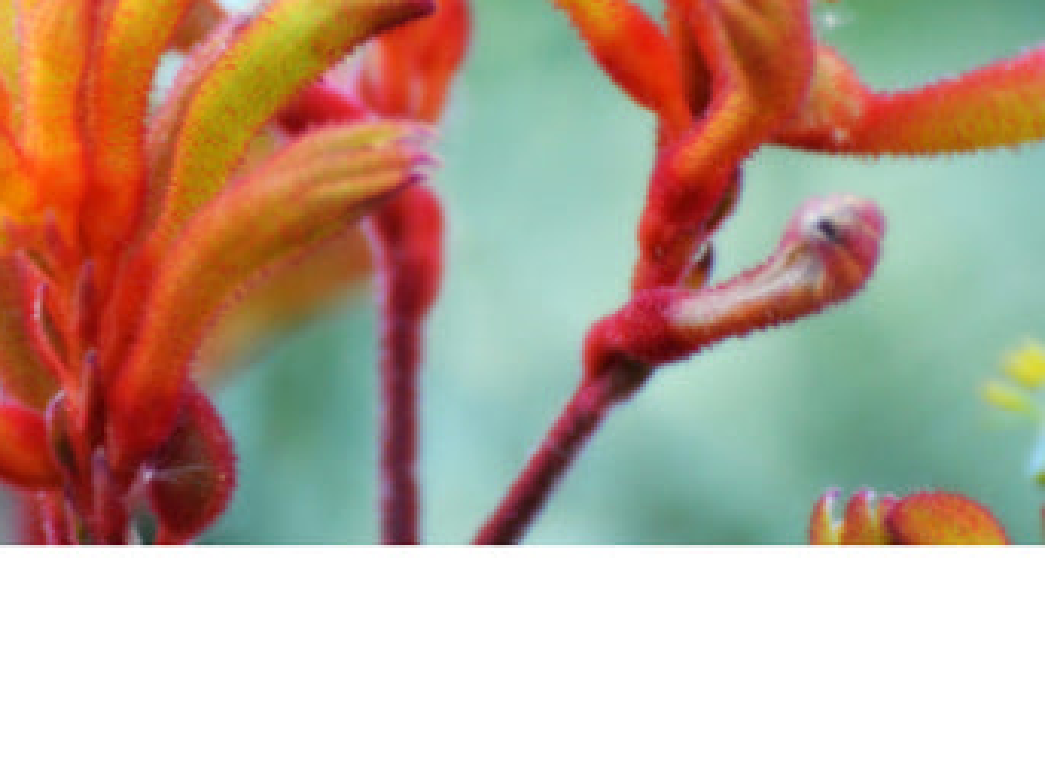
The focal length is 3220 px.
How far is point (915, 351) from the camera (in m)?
0.361
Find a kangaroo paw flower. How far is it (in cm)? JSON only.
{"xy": [750, 297], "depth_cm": 24.9}
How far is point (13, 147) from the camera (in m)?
0.259
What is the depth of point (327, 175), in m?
0.257
